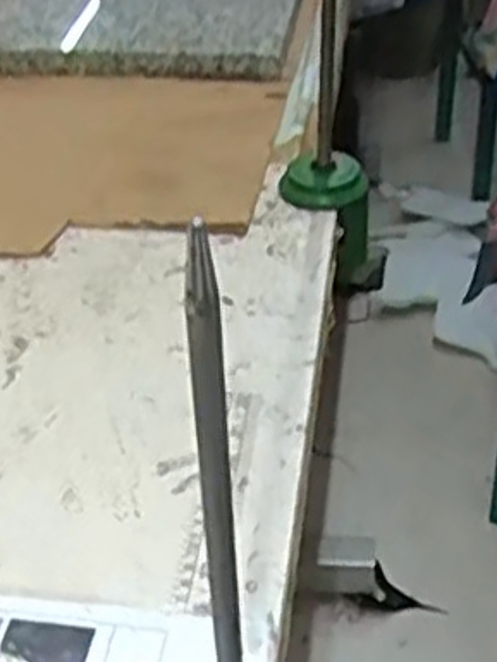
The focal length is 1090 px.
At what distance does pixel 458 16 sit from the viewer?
226.4cm

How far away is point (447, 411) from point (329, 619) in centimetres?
37.7

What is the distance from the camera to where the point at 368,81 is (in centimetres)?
216.3

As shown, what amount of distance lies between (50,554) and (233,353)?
0.584 feet

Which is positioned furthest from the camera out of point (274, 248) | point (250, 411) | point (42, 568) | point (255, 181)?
point (255, 181)

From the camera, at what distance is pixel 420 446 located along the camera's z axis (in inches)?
60.56

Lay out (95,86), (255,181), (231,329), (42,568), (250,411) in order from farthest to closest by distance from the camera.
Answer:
(95,86) > (255,181) > (231,329) > (250,411) > (42,568)

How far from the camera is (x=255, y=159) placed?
825 millimetres

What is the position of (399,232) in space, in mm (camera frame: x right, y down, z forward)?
(271, -173, 1994)

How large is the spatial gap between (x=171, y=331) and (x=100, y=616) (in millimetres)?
219

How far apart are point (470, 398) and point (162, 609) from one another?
1.16m

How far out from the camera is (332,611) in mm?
1354

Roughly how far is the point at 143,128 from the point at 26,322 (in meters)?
0.24

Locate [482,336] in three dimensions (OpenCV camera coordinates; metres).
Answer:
(0.364, 0.010, 1.715)

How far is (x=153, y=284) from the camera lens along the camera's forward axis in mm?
703

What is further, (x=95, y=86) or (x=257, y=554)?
(x=95, y=86)

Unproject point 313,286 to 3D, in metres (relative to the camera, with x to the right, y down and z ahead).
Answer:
(0.041, -0.027, 0.690)

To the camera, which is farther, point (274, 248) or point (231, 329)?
point (274, 248)

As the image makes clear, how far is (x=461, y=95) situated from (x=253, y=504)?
191.4cm

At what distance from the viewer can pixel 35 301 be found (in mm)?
691

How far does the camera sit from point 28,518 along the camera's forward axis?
21.16 inches

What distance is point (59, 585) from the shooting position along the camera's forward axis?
50.0cm
